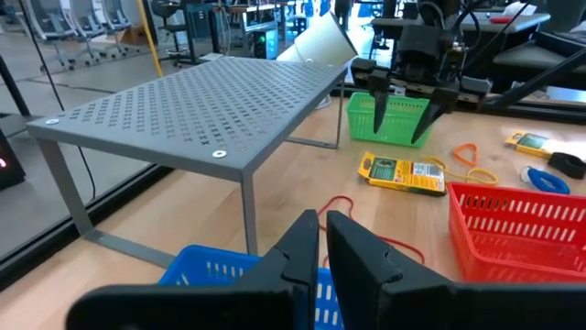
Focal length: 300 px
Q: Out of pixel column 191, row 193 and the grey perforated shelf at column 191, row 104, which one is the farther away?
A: pixel column 191, row 193
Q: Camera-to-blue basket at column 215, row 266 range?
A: 23.4 cm
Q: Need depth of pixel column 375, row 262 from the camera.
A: 6.7 cm
